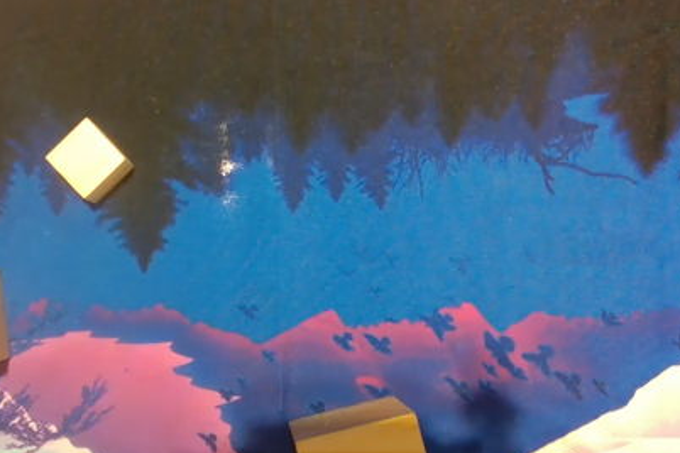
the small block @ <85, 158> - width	3.5 cm
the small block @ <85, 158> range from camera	39.5 cm
